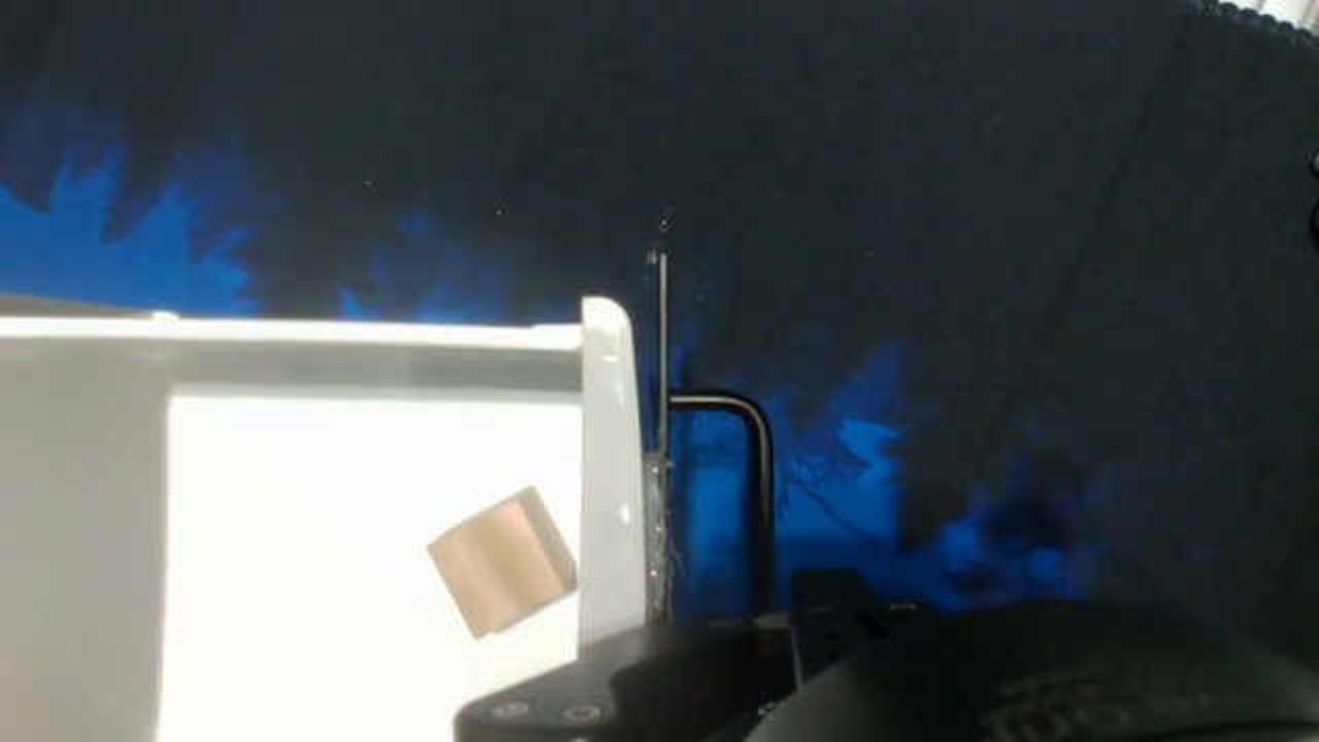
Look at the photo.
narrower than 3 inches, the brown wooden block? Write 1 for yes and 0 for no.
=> 1
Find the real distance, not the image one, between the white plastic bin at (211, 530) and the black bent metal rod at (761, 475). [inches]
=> About 7.1 inches apart.
